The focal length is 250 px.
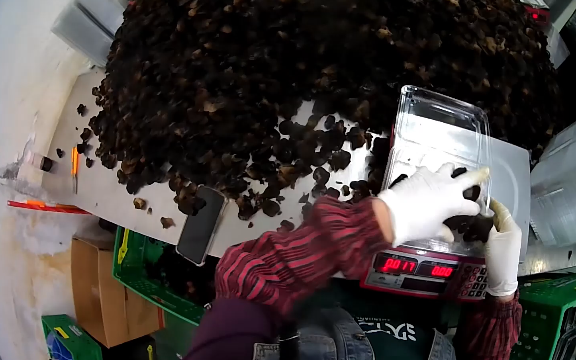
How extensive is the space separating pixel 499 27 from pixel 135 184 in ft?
3.116

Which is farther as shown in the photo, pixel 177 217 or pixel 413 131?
pixel 177 217

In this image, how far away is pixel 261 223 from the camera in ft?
1.598

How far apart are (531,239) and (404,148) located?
0.435 metres

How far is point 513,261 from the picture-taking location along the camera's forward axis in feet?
0.680

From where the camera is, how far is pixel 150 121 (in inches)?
19.31

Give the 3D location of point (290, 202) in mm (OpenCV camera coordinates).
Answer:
(5, 46, 489)

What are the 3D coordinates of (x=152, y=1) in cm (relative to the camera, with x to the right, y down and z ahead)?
(-36.9, -44.8, 43.2)

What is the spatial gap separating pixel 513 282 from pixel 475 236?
0.094m

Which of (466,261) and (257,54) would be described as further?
(257,54)

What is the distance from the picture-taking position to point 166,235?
1.750 feet

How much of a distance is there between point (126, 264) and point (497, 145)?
1.398 metres

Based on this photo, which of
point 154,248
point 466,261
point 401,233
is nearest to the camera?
point 401,233

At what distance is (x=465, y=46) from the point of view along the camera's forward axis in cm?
33.1

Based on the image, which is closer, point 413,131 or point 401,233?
point 401,233

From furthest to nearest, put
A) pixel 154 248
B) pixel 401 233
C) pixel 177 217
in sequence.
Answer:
pixel 154 248
pixel 177 217
pixel 401 233

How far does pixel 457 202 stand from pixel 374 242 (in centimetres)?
11.7

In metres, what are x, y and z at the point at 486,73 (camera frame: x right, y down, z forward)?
(0.404, -0.222, 0.345)

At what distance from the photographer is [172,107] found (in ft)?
1.571

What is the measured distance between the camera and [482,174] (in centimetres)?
24.6

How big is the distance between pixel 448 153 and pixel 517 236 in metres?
0.185

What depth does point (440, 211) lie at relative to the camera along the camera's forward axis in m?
0.232

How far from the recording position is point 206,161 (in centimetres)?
51.1
